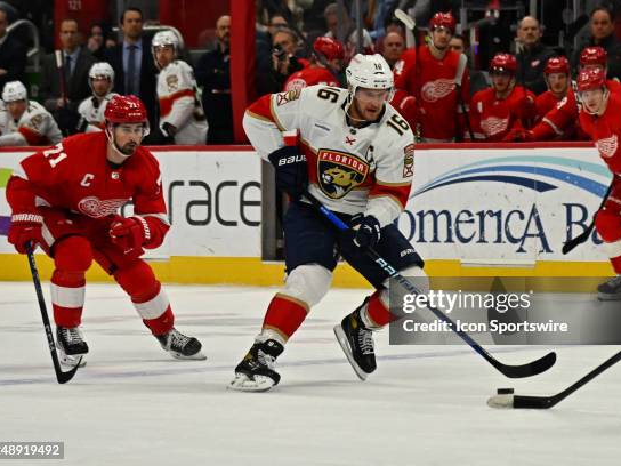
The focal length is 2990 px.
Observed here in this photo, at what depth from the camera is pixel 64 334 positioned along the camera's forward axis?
1223 cm

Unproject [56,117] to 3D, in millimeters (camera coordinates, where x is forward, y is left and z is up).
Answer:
(22667, 1925, 878)

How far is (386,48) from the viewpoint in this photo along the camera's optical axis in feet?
65.6

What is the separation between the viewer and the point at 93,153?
12286 millimetres

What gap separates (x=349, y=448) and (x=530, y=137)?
1115 centimetres

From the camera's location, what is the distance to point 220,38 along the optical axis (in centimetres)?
2094

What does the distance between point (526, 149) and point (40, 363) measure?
7048mm

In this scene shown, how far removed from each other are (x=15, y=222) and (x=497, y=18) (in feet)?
26.1

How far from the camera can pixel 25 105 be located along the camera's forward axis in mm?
22418

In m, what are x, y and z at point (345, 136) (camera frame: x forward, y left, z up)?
(11.44, -0.13, 0.37)

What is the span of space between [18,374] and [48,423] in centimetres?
267

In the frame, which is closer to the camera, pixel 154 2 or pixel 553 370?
pixel 553 370

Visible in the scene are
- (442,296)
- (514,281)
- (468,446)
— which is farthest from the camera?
(514,281)

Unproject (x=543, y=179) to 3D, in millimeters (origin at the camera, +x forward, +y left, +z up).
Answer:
(18961, -1482, 337)

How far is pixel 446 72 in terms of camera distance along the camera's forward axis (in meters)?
19.7

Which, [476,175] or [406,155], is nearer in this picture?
[406,155]

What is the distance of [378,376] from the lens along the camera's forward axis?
464 inches

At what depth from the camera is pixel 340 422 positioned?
368 inches

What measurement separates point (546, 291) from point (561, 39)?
1.67m

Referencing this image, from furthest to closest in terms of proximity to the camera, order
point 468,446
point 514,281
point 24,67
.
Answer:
point 24,67 → point 514,281 → point 468,446

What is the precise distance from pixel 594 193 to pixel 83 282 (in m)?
7.03

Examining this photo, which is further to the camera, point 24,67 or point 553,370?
point 24,67

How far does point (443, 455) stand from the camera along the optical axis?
8.15 meters
